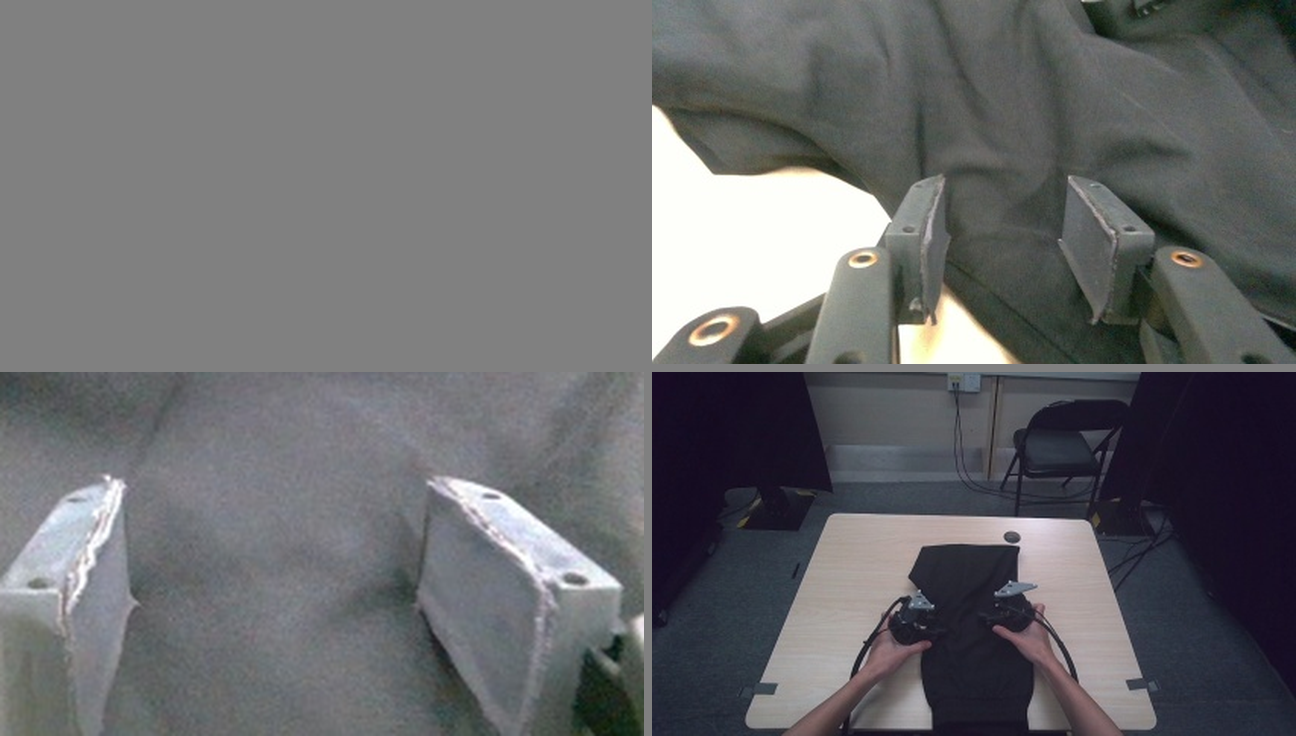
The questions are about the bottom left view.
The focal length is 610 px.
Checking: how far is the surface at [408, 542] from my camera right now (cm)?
15.1 centimetres

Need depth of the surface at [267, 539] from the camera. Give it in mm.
144 millimetres

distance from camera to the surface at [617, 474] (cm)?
15.6 centimetres

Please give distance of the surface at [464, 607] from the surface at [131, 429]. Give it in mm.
94 millimetres

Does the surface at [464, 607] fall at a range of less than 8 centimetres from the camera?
no

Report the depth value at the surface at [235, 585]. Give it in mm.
137 millimetres

